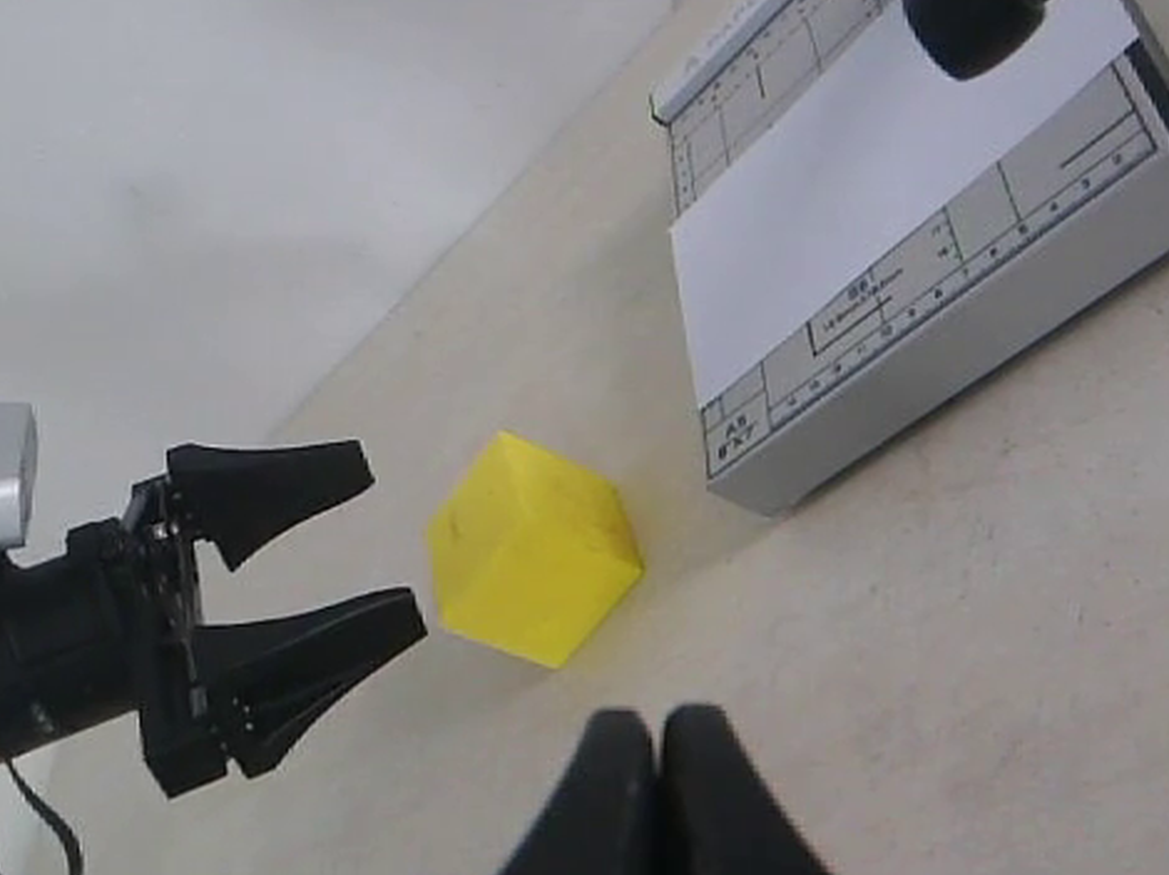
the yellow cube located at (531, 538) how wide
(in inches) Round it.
Somewhere near 3 in.

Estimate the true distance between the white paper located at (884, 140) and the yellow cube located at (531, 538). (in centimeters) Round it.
Approximately 19 cm.

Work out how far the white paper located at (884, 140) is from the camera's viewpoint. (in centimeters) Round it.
Its depth is about 41 cm.

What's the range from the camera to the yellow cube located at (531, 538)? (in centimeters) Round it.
47 cm or so.

